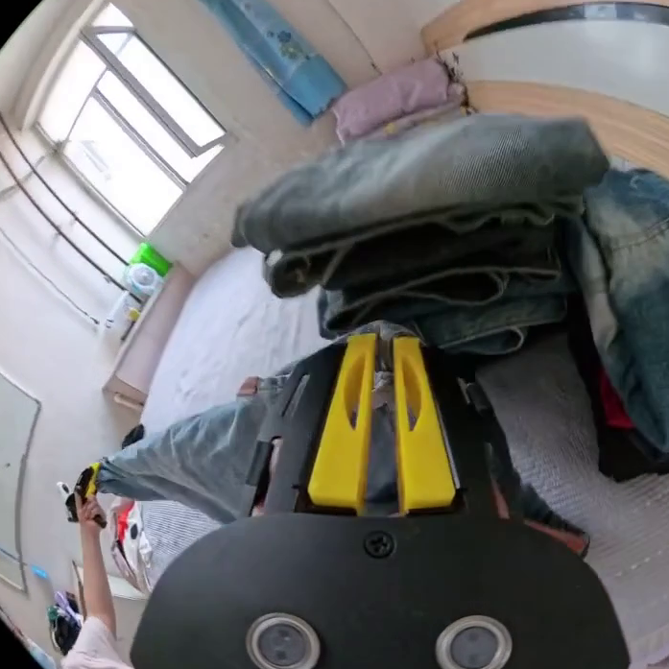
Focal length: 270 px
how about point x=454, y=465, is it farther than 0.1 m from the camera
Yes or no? No
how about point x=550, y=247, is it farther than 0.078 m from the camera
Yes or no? Yes
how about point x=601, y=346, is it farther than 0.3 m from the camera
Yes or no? No
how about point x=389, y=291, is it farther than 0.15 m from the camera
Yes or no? Yes
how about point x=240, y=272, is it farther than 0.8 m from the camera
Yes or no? Yes
